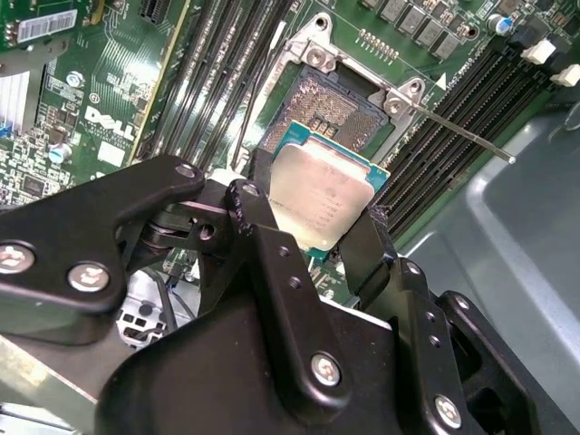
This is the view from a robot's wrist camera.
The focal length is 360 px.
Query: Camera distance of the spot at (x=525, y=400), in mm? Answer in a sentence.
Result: Along the camera's viewing axis, the spot at (x=525, y=400) is 85 mm out.
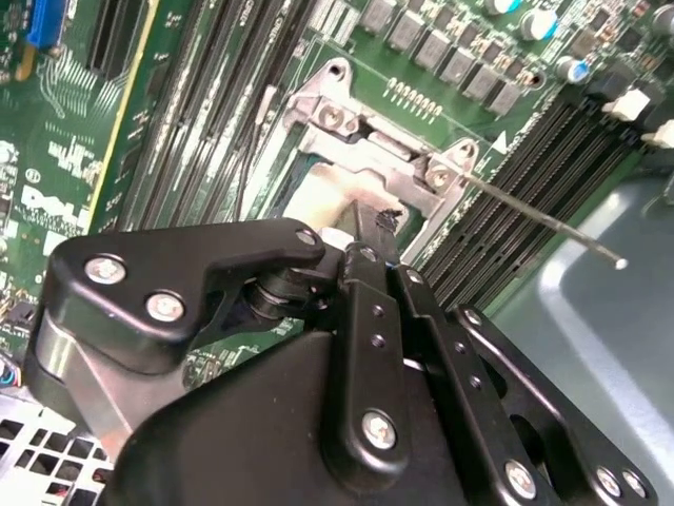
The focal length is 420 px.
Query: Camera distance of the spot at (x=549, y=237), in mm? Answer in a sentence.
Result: Along the camera's viewing axis, the spot at (x=549, y=237) is 173 mm out.
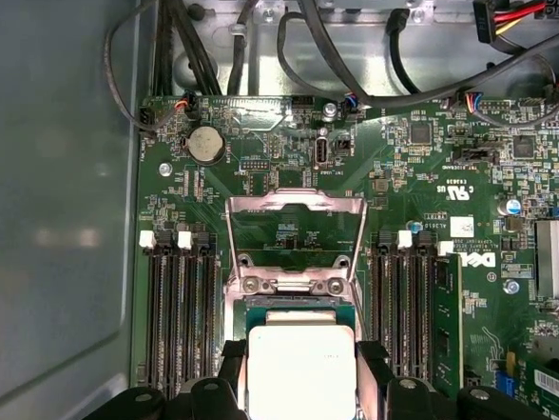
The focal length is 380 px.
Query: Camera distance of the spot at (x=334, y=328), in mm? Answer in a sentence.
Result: Along the camera's viewing axis, the spot at (x=334, y=328) is 146 mm out.
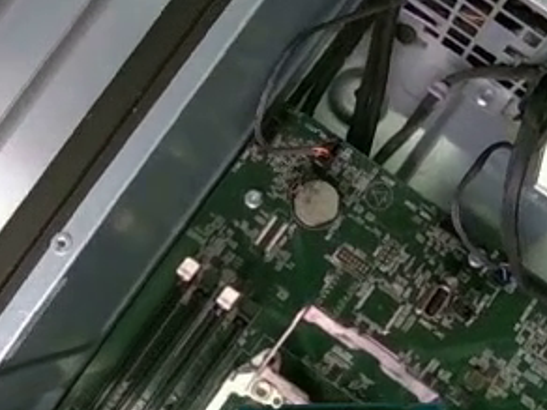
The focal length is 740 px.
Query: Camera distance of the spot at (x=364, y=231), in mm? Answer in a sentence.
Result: Along the camera's viewing axis, the spot at (x=364, y=231) is 323 mm out.
